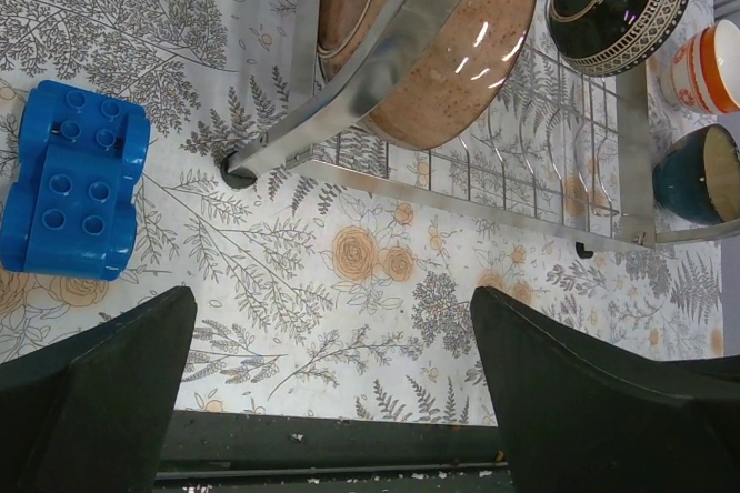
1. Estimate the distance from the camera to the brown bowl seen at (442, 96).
8.7 inches
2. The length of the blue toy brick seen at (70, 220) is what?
3.7 inches
